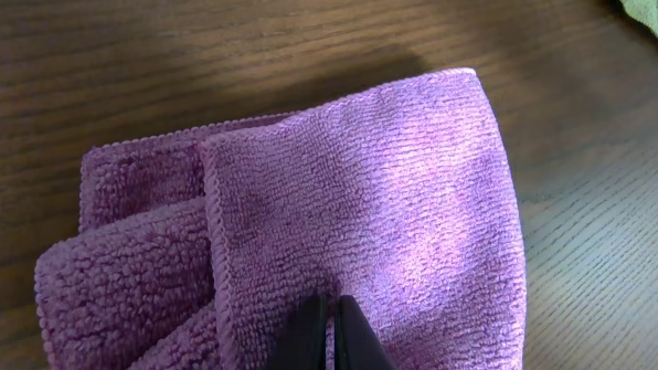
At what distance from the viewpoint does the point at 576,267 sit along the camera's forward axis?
7.91 inches

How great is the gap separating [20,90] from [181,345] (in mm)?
99

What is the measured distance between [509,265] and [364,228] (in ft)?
0.180

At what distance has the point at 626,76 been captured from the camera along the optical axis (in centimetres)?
24.9

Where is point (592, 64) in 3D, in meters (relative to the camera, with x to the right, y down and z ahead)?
(0.174, -0.080, 0.236)

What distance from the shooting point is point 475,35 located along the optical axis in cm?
19.8

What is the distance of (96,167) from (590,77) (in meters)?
0.279

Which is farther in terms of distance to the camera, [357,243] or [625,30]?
[625,30]

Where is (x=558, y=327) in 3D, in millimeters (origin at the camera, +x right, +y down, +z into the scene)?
(121, 76, 189)

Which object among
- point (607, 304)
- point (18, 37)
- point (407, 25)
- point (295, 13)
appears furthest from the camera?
point (607, 304)

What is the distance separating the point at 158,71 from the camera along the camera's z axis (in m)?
0.132

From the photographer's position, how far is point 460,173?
0.128 metres

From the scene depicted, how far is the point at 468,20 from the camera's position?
197 mm

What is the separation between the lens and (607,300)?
0.207 meters

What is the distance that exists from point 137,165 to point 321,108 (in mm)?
63

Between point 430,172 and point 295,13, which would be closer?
point 430,172

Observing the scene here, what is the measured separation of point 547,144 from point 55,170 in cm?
23.4

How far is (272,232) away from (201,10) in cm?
9.8

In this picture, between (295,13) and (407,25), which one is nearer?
(295,13)

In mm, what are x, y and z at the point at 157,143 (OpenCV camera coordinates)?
(-58, -14, 120)

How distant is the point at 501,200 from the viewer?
0.130m

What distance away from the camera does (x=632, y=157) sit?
237 millimetres

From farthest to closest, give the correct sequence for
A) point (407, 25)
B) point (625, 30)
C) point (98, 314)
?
point (625, 30) → point (407, 25) → point (98, 314)
